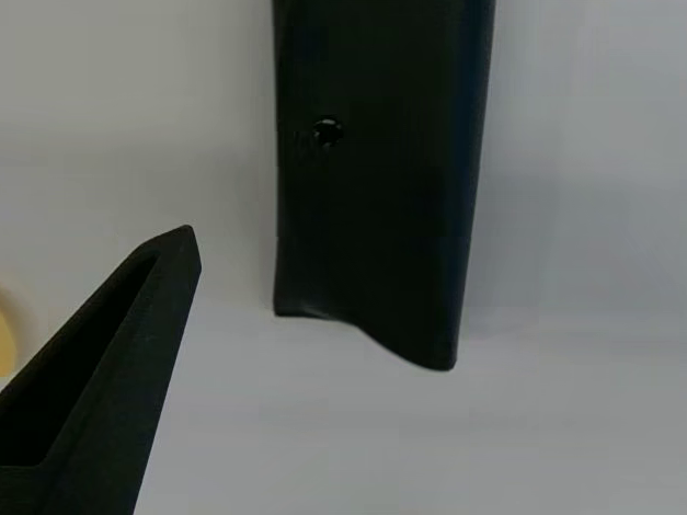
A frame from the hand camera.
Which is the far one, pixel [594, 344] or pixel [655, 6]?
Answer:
Pixel [594, 344]
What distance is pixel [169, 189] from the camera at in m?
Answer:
0.250 m
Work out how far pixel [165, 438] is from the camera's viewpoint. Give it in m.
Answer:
0.283 m
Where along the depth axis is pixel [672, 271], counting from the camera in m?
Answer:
0.256 m
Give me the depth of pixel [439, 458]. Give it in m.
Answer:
0.285 m
